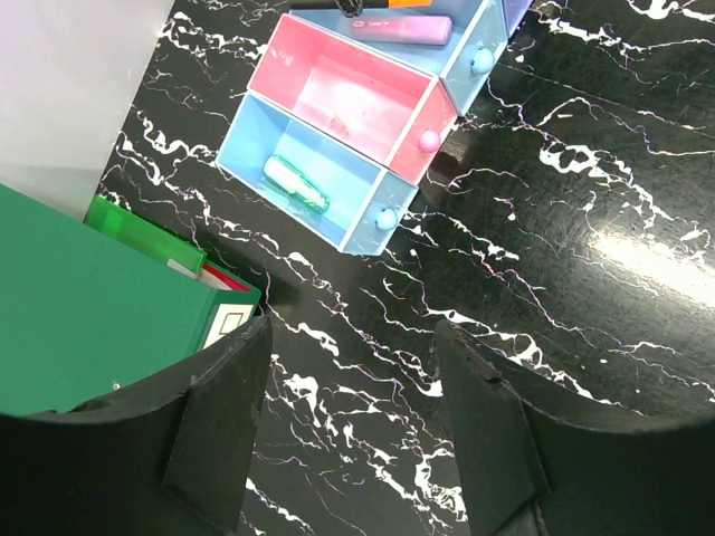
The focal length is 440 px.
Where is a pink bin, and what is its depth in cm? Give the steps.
Position in the image: (391, 111)
Edge pixels: (269, 40), (443, 141)
Apparent size = sqrt((443 - 269)^2 + (141 - 40)^2) = 201 px
Physical size: about 18.3 cm
Distance from the camera = focal length * physical size / apparent size = 440 * 18.3 / 201 = 40.1 cm
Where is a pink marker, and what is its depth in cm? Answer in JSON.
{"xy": [408, 28], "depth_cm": 39.1}
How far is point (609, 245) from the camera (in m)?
0.334
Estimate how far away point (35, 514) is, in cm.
4.6
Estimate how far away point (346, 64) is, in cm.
41.8
